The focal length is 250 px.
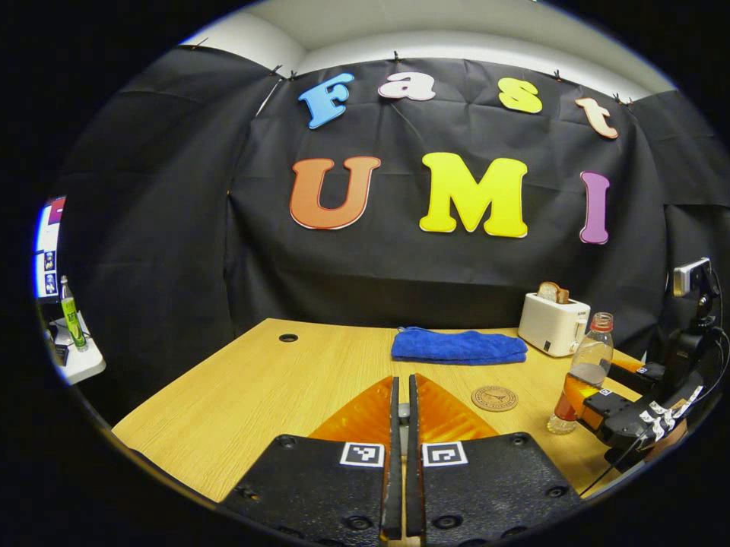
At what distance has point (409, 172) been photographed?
69.7cm

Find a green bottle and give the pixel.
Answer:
[72, 315]

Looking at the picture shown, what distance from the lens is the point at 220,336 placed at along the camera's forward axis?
29.30 inches

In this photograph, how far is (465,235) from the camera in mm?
665

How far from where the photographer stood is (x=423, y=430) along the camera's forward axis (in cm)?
8.3

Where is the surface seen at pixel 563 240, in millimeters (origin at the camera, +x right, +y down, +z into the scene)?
(626, -127, 580)

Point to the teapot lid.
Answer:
(402, 414)

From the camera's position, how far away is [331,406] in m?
0.346

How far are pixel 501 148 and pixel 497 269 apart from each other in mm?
467

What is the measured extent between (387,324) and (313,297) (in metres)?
0.253

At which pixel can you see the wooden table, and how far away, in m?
[249, 387], 0.373 m

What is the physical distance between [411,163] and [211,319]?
88.9 cm

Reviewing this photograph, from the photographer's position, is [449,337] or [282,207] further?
[282,207]

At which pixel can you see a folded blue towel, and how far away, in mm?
(458, 346), 533 mm

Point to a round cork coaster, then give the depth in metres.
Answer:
(494, 398), 0.339 metres

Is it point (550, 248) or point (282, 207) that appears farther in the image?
point (282, 207)

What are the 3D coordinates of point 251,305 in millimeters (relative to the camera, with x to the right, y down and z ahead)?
(-414, 128, 805)

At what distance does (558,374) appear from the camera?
36.9 centimetres

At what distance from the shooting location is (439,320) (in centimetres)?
70.6

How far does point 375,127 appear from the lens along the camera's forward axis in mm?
718

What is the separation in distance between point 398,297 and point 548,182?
66.9cm

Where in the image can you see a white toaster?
(552, 323)

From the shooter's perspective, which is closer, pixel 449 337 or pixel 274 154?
pixel 449 337
